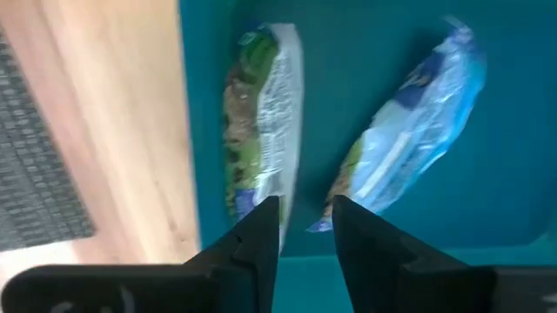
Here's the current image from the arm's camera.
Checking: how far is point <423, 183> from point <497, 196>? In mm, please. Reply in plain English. Measured in 3D, the distance from point <423, 183> to point <497, 196> is 59 mm.
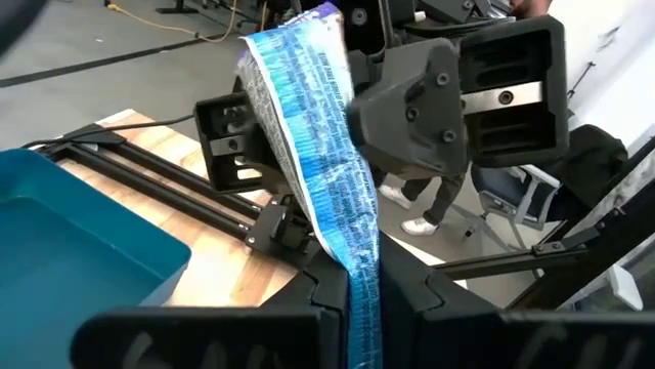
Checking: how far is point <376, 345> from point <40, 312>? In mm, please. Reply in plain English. Measured in 3D, the distance from point <376, 345> to point <40, 312> is 400 mm.
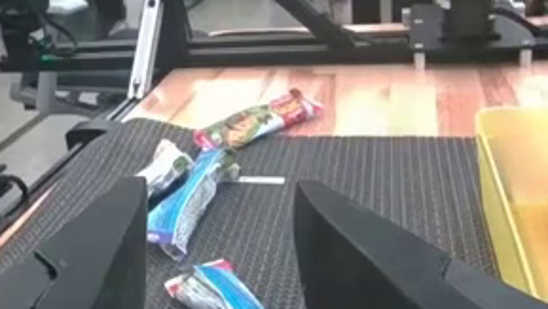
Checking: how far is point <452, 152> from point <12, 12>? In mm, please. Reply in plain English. Measured in 3D, the distance from point <452, 152> to point <12, 12> is 623 mm.
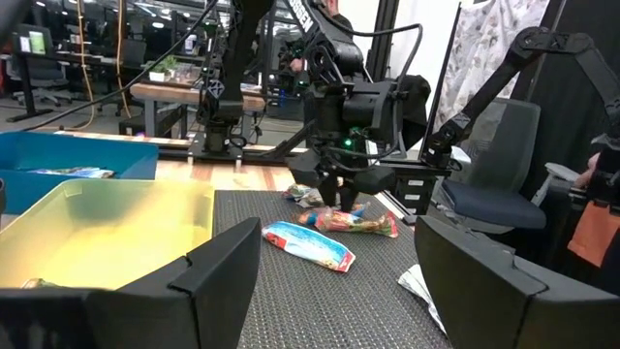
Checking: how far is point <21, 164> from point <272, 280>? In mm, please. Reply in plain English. Measured in 3D, the distance from point <21, 164> to point <272, 280> is 545 mm.
